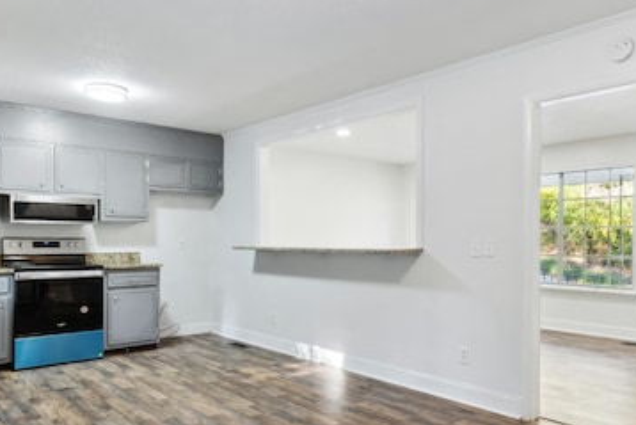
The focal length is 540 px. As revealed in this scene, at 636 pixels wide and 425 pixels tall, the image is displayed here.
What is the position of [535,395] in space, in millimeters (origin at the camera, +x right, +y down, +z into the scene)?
(1416, 1197, 3405)

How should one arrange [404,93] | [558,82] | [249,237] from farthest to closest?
[249,237] → [404,93] → [558,82]

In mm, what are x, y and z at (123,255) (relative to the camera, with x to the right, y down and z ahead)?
(-2162, 489, 5944)

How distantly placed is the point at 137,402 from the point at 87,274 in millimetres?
1796

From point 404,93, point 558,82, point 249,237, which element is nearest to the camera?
point 558,82

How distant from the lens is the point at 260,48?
3.64 meters

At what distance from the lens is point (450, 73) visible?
397cm

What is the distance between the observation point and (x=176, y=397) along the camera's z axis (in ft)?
12.6

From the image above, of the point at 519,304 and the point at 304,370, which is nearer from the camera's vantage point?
the point at 519,304

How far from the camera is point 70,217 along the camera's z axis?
528 cm

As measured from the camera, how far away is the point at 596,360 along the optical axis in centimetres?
511

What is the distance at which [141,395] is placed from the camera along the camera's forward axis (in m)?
3.88

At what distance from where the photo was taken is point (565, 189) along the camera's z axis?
23.2 ft

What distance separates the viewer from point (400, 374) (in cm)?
421

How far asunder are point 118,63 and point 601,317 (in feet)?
19.7

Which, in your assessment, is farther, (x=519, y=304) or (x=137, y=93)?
(x=137, y=93)

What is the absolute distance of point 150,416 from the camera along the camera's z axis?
3.41 meters

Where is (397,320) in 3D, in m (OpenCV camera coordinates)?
(0.64, 0.89, 4.29)

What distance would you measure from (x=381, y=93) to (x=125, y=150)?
9.30 feet

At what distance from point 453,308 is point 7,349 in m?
3.82

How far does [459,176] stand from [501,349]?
1.23 m

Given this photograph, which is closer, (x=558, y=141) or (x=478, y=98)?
(x=478, y=98)

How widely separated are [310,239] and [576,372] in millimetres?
3974
